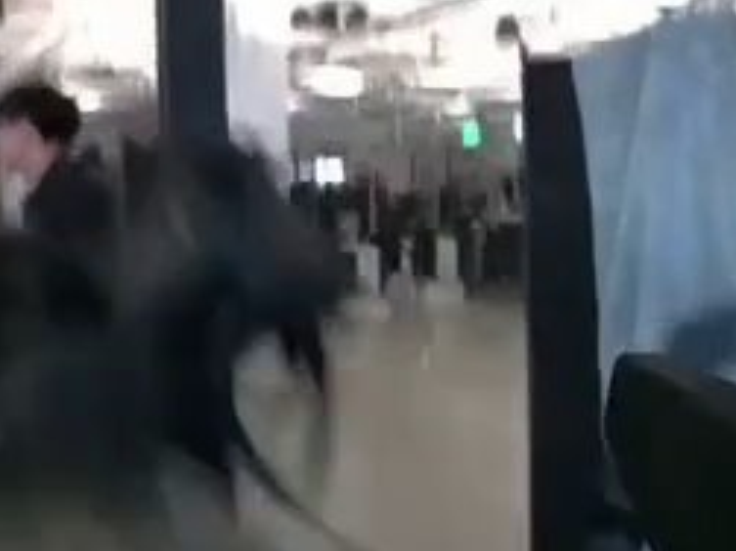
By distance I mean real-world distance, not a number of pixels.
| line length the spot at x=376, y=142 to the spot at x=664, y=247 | 2.4 m |
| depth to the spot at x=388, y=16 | 4.7 m |
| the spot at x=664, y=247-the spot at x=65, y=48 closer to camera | the spot at x=664, y=247 |
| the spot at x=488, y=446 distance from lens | 4.7 m |
